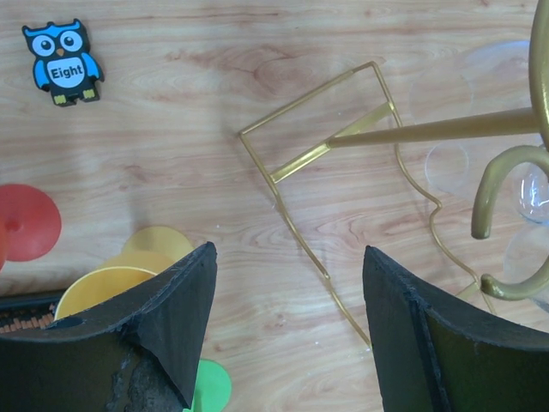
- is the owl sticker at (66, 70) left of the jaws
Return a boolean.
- true
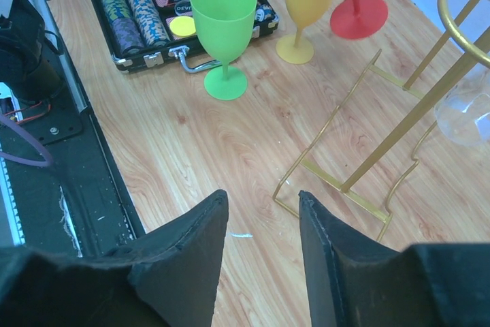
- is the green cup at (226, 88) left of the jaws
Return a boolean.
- true
